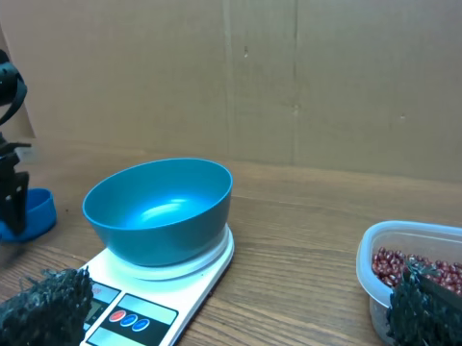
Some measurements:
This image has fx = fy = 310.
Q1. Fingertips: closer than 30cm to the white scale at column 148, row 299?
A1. Yes

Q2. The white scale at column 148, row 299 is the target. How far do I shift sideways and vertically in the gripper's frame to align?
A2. Left by 9.8cm and down by 17.4cm

